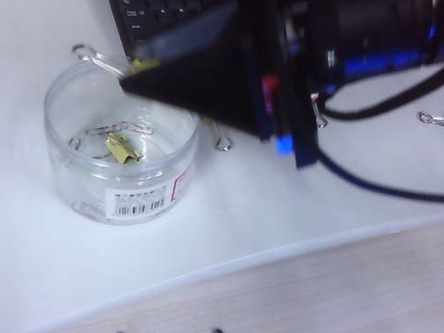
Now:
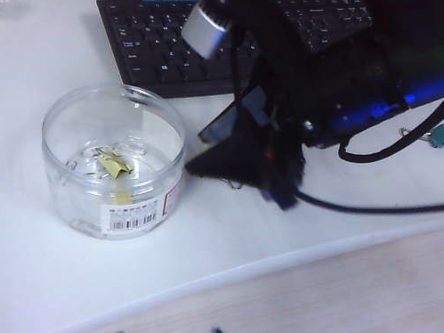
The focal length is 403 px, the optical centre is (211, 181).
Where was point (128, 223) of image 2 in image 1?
[134, 208]
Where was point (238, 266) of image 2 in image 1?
[246, 256]
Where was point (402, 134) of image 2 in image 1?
[419, 117]
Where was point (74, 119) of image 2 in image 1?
[76, 95]
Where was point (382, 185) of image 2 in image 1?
[396, 174]
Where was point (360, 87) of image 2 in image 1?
moved
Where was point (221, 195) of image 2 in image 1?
[231, 181]
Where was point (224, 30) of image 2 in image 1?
moved
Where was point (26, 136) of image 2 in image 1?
[23, 111]
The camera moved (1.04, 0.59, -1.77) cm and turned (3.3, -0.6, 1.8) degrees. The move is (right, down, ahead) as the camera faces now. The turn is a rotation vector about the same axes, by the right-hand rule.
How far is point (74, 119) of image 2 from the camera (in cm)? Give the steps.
In image 1: (76, 95)
Lens distortion: small
Corrected for the turn = (76, 95) rotated by (-3.3, 0.6, -1.8) degrees = (80, 123)
Parallax in x = 80 − 74 = 6 px, too small to triangulate
Depth ≈ 30.9 cm
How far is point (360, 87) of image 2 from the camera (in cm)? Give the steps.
In image 1: it moved, so can't triangulate
Depth ≈ 23.3 cm
